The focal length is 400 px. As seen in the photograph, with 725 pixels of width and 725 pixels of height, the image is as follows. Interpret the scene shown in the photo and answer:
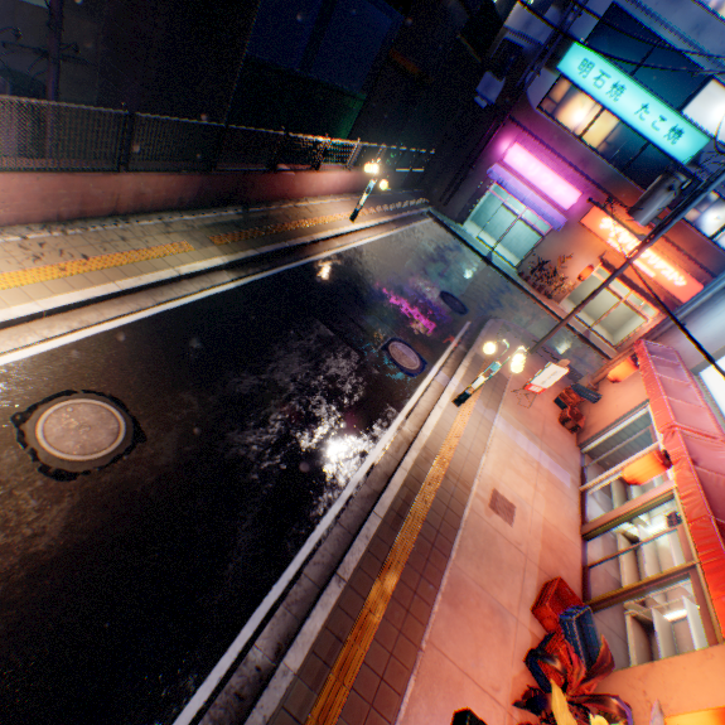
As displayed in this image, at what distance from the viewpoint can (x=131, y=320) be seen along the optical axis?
24.9ft

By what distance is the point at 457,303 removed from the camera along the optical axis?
657 inches

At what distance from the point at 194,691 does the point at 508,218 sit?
28170mm

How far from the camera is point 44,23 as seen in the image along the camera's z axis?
15.3 metres

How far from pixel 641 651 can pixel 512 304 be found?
1546 cm

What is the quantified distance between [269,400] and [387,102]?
59.5 feet

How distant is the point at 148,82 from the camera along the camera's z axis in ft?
31.1

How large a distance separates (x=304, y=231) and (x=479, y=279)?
1058 centimetres

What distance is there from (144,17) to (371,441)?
33.1 feet

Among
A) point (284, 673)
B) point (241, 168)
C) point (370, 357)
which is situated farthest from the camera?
point (241, 168)

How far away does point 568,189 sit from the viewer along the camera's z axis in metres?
21.9

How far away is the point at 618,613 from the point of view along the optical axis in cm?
854

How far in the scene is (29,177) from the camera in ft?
23.1

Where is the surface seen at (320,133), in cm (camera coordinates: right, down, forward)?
(-384, -2127, 3835)

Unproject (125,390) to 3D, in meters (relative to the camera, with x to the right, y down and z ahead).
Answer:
(-3.84, 0.46, 6.56)

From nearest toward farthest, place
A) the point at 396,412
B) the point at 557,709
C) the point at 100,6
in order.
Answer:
the point at 557,709, the point at 396,412, the point at 100,6

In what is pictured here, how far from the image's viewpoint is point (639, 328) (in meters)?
23.1

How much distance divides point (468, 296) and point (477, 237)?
900cm

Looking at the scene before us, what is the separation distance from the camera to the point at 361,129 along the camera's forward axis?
20.9 m

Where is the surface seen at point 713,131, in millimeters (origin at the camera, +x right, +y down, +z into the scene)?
(16358, -10731, 19085)

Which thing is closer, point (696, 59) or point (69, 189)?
point (69, 189)

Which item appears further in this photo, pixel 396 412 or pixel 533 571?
pixel 396 412

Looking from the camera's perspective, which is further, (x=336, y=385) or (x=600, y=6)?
(x=600, y=6)
